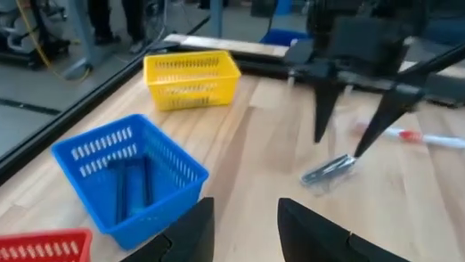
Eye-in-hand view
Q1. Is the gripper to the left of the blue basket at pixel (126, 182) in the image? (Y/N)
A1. N

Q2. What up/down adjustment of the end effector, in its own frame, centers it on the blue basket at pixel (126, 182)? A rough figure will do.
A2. Down: 9 cm

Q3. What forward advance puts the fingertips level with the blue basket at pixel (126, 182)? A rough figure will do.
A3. About 23 cm

